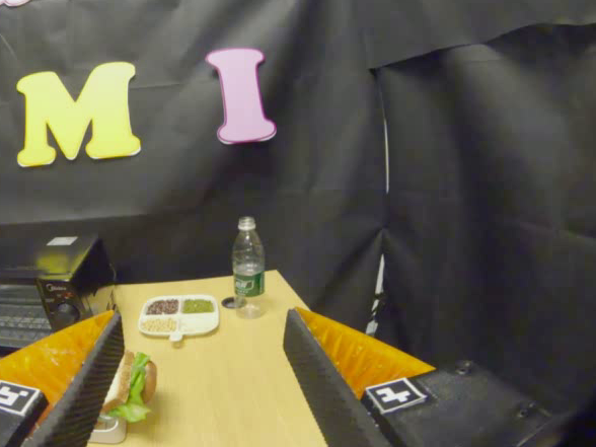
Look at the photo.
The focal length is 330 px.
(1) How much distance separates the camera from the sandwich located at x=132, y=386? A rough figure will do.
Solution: 28 cm
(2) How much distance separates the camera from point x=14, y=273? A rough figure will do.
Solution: 35 cm
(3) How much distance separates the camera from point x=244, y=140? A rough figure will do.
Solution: 84 cm
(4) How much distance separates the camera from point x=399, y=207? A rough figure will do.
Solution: 97 cm
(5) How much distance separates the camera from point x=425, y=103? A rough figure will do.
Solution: 77 cm
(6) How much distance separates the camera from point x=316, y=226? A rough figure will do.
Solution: 98 cm
